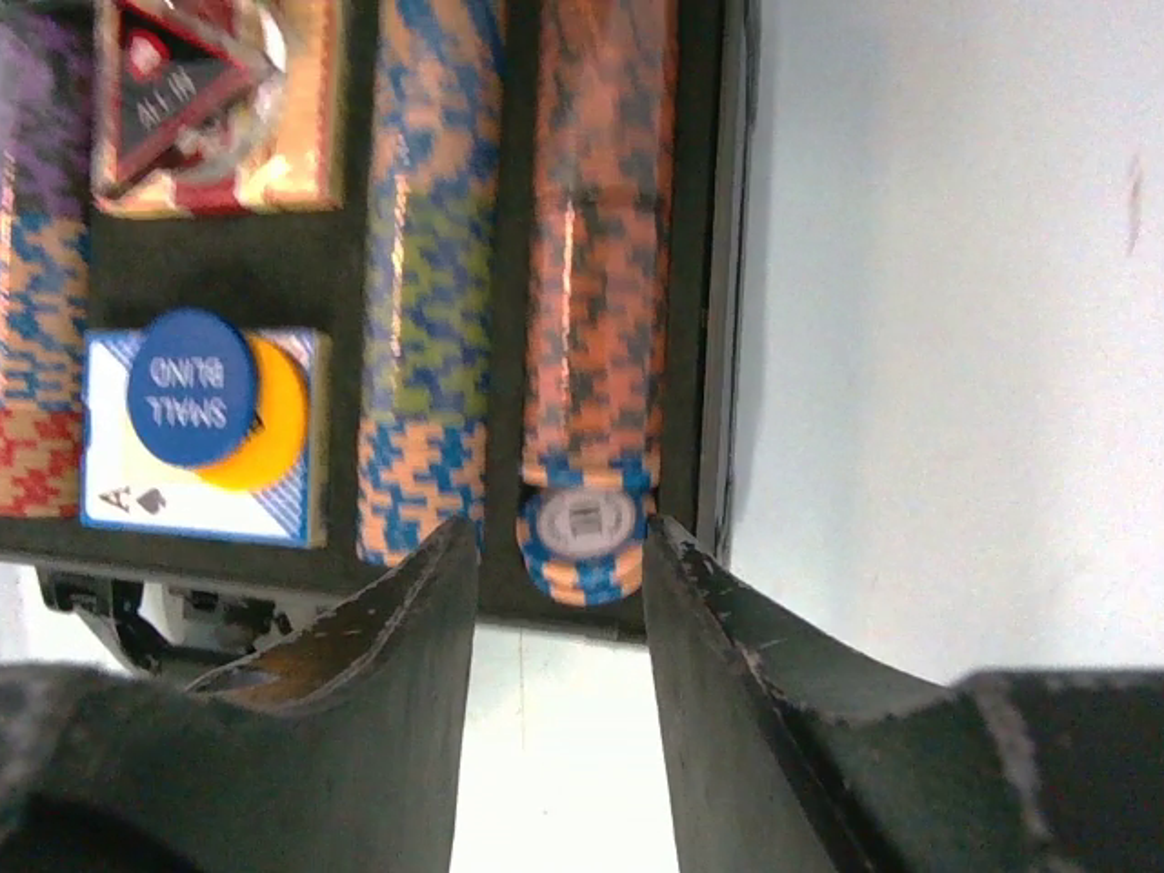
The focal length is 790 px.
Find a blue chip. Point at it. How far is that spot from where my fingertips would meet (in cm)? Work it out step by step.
Where the fingertips would meet: pixel (558, 529), depth ≈ 14.9 cm
Blue chip: pixel (193, 364), depth ≈ 23.9 cm
Ahead = object depth - fingertip depth = 23.9 - 14.9 = 9.0 cm
Right of the fingertips ≈ -11.2 cm
Down from the fingertips ≈ -4.0 cm
Straight-line distance = √(ahead² + right² + down²) = √(9.0² + (-11.2)² + (-4.0)²) = 14.9 cm
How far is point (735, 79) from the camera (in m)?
0.21
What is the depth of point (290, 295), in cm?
24.9
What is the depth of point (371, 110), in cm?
24.0
